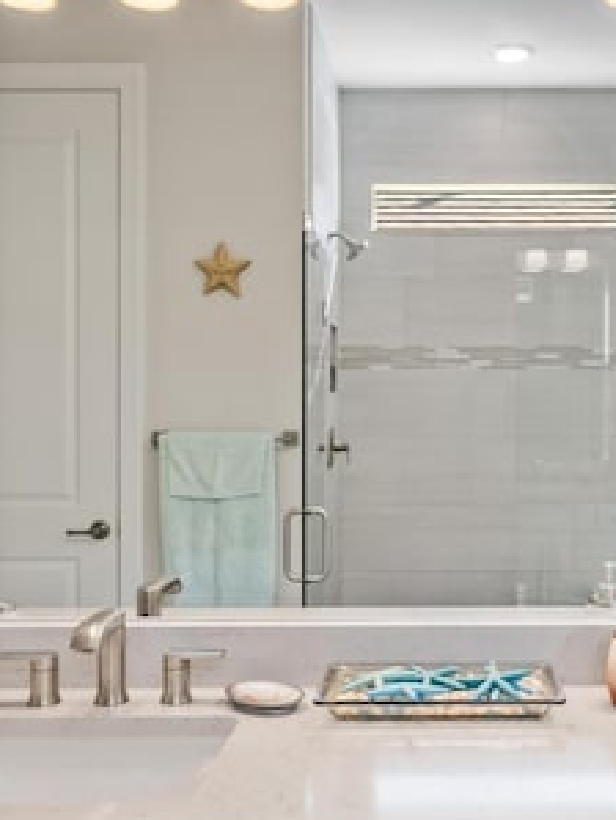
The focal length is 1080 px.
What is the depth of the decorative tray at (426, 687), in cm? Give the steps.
Edges: (319, 692), (561, 690)
True size ≈ 35.7 cm
Apparent size = √((561 - 319)² + (692 - 690)²) = 242 px
Distance = focal length · true size / apparent size = 1080 · 35.7 / 242 = 159.3 cm
